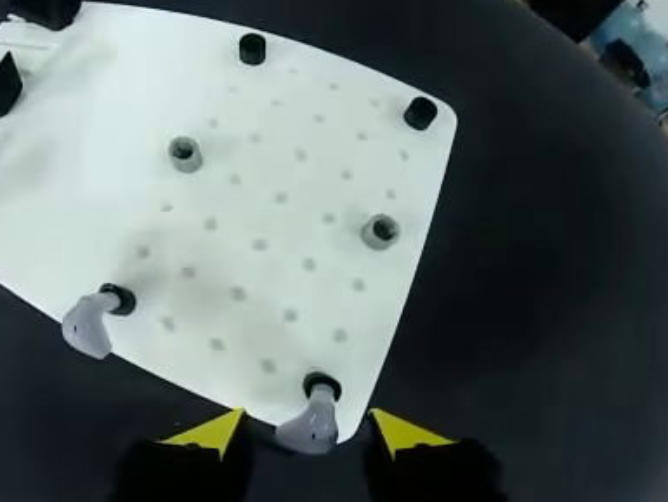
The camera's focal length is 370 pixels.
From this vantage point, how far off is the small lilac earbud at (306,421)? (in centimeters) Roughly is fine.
9 cm

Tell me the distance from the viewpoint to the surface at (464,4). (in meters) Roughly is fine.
0.20 m

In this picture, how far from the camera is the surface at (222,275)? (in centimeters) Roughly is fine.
13 cm

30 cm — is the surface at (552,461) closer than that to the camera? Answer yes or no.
yes

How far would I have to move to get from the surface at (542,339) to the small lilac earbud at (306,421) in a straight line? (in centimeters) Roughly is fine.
13 cm

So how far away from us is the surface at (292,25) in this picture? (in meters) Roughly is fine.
0.17 m

